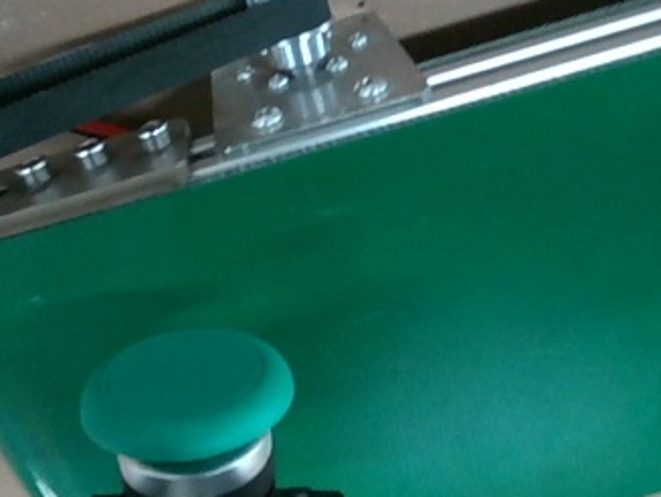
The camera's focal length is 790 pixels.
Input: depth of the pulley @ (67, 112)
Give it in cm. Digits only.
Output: 17.1
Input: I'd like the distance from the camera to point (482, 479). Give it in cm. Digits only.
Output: 23.4
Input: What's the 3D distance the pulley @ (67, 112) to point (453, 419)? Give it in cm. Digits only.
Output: 13.0
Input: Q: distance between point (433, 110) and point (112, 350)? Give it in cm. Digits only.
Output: 9.6
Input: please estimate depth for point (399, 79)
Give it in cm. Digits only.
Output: 18.0
